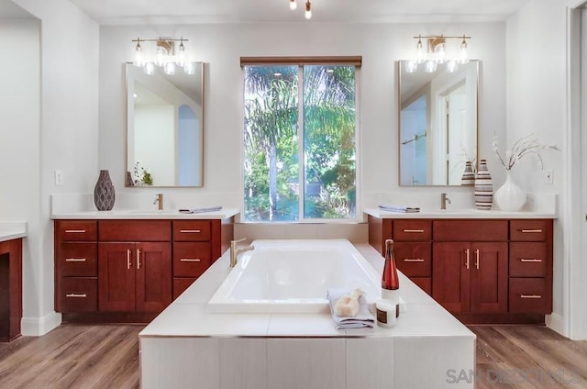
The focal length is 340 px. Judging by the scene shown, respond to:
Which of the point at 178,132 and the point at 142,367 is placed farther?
the point at 178,132

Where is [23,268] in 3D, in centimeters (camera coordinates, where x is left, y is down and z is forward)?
(194, 53, 244)

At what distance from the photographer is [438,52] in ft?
9.98

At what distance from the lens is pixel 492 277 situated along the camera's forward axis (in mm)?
2520

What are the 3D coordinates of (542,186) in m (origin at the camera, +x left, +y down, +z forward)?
(-1.93, -0.06, 2.63)

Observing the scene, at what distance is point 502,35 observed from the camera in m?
3.07

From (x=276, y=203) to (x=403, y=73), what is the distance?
5.37 ft

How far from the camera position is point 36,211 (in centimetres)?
245

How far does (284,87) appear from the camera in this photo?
316cm

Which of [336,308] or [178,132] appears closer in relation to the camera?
[336,308]

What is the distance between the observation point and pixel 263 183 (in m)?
3.18

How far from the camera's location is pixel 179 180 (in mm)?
3117

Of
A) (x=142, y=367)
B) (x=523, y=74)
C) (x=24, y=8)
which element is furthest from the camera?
(x=523, y=74)

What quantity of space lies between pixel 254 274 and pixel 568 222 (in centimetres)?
223

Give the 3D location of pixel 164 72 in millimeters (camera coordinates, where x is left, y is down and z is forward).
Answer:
(1179, -1111, 3113)

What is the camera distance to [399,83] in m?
3.06

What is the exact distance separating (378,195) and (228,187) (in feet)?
4.47

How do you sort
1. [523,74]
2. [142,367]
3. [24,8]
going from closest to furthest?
1. [142,367]
2. [24,8]
3. [523,74]

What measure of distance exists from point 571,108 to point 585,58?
1.16 ft

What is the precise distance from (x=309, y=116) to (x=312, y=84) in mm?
297

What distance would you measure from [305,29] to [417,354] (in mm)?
2808

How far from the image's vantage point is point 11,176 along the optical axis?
2.44 m

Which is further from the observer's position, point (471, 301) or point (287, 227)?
point (287, 227)
